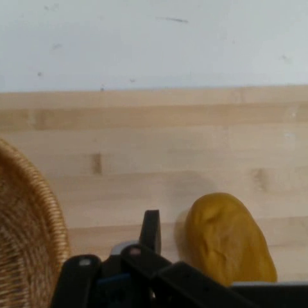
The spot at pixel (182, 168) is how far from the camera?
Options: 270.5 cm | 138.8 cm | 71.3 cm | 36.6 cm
36.6 cm

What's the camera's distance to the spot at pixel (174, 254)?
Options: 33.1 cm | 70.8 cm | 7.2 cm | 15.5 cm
33.1 cm

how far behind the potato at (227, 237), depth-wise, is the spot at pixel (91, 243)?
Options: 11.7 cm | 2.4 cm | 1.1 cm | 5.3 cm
5.3 cm

